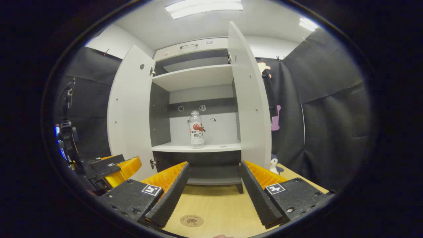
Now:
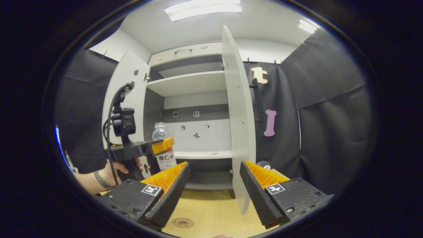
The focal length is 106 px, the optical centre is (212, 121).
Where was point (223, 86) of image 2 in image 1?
[229, 79]
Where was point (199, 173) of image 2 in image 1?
[206, 168]
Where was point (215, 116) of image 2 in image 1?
[222, 110]
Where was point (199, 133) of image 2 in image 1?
[205, 126]
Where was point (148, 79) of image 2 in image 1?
[154, 73]
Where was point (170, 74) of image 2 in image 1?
[175, 69]
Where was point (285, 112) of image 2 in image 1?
[289, 107]
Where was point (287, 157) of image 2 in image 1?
[292, 152]
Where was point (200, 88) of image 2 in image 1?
[206, 82]
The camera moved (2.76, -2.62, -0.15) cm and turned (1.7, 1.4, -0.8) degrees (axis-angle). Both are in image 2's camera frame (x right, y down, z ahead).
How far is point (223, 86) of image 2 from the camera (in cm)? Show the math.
In image 1: (229, 79)
Lens distortion: too large to triangulate
Depth by eye ≈ 66.3 cm
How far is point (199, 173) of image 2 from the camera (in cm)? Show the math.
In image 1: (206, 168)
Lens distortion: too large to triangulate
Depth by eye ≈ 65.7 cm
